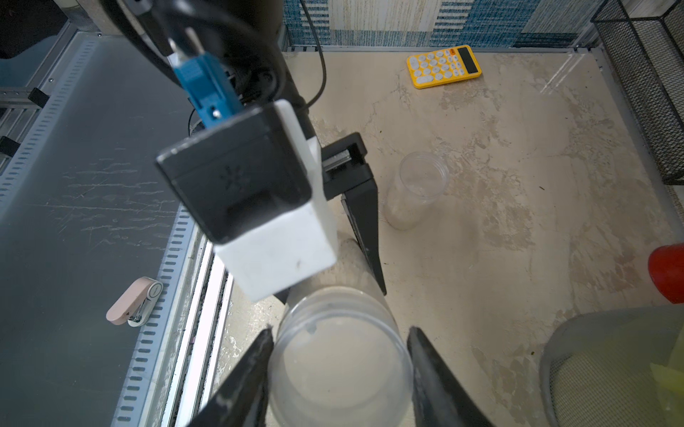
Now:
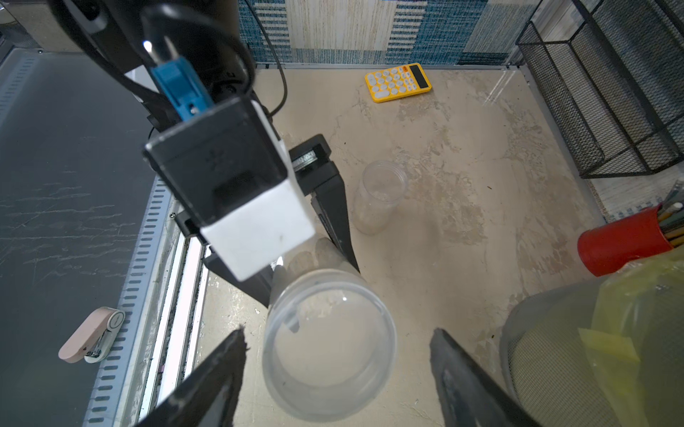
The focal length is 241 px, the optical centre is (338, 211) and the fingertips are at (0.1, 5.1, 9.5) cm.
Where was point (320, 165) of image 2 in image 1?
[353, 166]
